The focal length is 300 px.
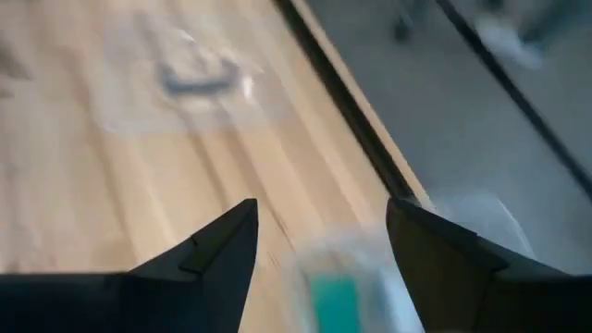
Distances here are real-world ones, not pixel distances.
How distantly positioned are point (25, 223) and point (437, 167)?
4.265 feet

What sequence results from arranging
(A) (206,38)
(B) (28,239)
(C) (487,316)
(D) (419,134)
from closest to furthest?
(C) (487,316) < (B) (28,239) < (A) (206,38) < (D) (419,134)

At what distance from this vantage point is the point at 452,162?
128.0 centimetres

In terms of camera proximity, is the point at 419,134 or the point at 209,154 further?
the point at 419,134

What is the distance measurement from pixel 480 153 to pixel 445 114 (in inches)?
8.84

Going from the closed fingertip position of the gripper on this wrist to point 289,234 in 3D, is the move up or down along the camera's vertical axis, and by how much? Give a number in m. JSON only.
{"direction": "down", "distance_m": 0.066}

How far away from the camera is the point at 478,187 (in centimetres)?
125.3

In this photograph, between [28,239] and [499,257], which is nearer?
[499,257]

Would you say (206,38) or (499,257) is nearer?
(499,257)

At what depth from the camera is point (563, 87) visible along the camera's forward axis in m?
1.411

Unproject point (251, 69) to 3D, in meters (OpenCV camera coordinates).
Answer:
(-0.064, -0.137, 0.431)

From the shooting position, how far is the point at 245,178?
0.387m

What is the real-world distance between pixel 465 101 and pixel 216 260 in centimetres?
155.3

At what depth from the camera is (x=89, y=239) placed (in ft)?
1.174

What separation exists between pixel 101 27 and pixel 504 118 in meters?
1.535

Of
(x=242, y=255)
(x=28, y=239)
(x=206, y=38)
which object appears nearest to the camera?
(x=242, y=255)

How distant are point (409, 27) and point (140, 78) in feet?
4.611

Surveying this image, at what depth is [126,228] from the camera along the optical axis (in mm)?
363

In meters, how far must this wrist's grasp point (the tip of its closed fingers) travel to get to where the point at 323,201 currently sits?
0.276

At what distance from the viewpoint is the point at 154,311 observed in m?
0.042

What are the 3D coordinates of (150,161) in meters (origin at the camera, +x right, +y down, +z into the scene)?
(-0.188, -0.005, 0.388)

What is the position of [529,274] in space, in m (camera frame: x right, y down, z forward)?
(0.045, 0.021, 0.058)

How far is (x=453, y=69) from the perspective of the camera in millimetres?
1402

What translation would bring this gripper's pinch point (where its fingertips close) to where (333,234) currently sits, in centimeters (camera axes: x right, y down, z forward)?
(3.6, 6.7, 26.3)

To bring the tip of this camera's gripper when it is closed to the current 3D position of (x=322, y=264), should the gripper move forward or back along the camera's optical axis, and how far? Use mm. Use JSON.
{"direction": "forward", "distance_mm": 252}

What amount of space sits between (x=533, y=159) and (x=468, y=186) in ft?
1.119

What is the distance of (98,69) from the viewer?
422mm
